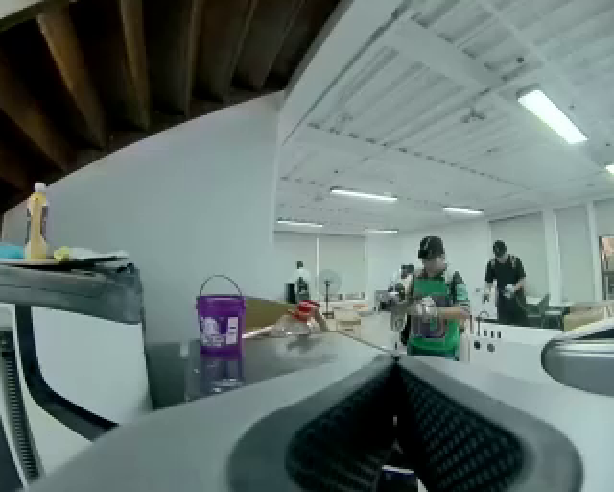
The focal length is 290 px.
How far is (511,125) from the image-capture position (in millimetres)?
2373

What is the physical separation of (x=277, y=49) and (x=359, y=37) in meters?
0.51

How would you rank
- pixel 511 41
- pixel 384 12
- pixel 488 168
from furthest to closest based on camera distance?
pixel 488 168, pixel 511 41, pixel 384 12

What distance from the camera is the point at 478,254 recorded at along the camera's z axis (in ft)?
16.96

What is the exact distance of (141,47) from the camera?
3.628 feet

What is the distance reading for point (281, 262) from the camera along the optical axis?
263.06 inches

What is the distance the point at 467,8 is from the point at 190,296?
2.55 metres

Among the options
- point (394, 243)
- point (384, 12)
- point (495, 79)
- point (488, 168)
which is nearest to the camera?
point (384, 12)

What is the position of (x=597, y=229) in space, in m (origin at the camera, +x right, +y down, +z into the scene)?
(5.203, -0.188, 3.579)

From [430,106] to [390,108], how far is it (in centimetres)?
39.0

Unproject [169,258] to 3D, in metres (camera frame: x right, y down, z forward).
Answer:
(-0.898, 0.088, 1.913)

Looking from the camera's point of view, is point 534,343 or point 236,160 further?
point 534,343

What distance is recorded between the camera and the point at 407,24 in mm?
1383

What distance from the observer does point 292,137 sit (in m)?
2.79

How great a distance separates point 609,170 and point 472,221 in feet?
9.74

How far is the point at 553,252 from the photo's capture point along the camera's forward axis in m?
4.13

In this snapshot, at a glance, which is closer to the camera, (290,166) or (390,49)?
(390,49)

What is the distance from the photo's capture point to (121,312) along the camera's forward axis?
738 mm

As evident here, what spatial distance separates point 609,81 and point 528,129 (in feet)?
3.52

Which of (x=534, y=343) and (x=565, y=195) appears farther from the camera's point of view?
(x=565, y=195)

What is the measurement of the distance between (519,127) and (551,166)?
1.47 metres

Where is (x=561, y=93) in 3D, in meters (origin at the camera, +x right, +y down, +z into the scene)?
(2.055, -1.283, 1.603)

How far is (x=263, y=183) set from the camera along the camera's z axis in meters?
2.21
